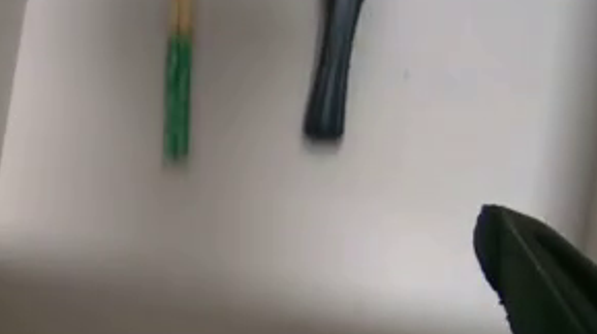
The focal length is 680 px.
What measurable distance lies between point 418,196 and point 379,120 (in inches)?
1.83

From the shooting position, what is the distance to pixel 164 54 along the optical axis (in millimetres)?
380

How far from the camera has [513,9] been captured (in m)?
0.400

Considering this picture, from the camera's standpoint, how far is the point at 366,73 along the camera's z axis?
15.33 inches

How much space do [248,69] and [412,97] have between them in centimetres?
9.0

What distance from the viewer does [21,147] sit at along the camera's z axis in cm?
36.7

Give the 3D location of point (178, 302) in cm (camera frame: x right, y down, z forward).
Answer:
(-6.6, 7.5, 36.3)

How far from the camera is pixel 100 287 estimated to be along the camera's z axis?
14.19 inches

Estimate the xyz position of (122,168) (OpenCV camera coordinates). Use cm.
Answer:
(-9.8, 0.0, 37.0)

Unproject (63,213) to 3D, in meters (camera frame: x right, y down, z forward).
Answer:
(-0.132, 0.026, 0.364)

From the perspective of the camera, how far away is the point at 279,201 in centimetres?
37.5

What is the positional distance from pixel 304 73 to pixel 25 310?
205mm

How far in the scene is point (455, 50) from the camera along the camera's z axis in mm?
395

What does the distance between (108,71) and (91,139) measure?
40 mm

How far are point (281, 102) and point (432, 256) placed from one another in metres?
0.117

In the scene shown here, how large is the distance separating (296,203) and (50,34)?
0.169 metres

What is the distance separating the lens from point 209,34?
38.3 cm

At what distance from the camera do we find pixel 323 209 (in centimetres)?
37.6
